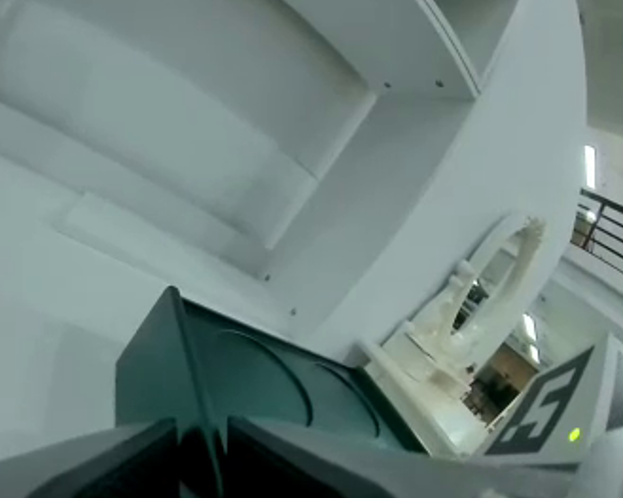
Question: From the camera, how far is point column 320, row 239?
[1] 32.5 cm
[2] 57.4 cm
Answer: 2

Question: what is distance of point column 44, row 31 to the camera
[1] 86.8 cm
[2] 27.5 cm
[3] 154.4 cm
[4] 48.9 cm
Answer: 2

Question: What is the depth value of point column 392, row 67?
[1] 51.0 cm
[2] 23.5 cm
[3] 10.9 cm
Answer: 1

